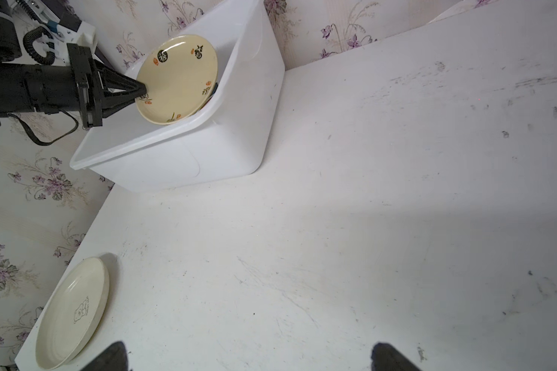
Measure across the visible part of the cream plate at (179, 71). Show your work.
True size ≈ 16.0 cm
Edge pixels: (138, 109), (214, 50)
Size in pixels = √((214 − 138)² + (109 − 50)²) = 96 px
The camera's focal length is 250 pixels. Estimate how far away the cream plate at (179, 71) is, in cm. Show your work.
Depth = focal length × true size ÷ size in pixels = 250 × 16.0 ÷ 96 = 41.7 cm
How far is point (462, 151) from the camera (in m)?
0.269
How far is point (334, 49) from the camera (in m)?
0.492
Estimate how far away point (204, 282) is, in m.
0.372
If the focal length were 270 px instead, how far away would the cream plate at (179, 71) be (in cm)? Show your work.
Depth = focal length × true size ÷ size in pixels = 270 × 16.0 ÷ 96 = 45.0 cm
